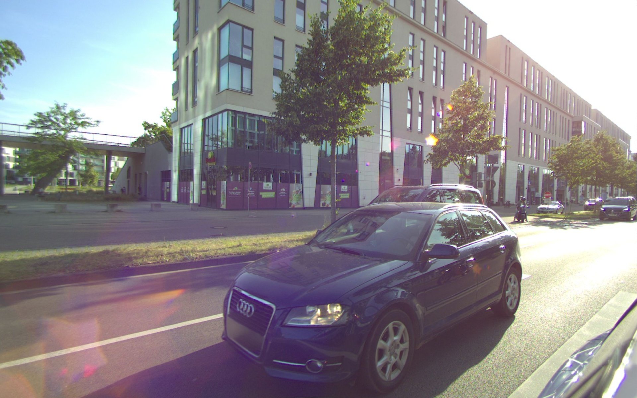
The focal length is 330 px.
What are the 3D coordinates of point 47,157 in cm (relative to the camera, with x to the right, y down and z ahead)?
(-2401, -327, 2963)

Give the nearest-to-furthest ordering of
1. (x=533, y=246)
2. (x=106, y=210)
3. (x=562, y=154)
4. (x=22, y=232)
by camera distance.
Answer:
(x=533, y=246) → (x=22, y=232) → (x=106, y=210) → (x=562, y=154)

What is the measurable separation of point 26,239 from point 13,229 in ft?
9.20

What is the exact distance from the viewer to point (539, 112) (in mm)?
61342

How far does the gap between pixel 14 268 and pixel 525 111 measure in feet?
220

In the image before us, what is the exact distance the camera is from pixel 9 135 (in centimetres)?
3347

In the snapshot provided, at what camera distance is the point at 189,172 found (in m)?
28.5

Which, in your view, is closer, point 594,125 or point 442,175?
point 442,175

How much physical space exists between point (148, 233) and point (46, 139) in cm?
2696

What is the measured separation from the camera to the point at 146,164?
4039cm

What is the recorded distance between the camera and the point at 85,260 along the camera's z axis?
6.32 metres

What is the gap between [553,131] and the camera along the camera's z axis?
6623 cm

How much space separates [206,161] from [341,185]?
11.7m

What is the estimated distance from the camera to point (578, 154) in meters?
29.0

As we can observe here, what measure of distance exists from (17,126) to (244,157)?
27920 mm

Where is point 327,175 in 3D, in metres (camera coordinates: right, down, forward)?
(1.17, -1.66, 28.78)

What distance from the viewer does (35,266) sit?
581cm

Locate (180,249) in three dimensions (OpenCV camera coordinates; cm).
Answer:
(-306, 121, 755)

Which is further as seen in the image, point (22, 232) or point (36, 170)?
point (36, 170)

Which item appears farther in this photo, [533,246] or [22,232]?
[22,232]

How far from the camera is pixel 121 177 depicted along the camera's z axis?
5429 cm

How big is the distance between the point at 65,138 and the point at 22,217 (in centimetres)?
2632

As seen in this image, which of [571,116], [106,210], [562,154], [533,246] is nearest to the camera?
[533,246]
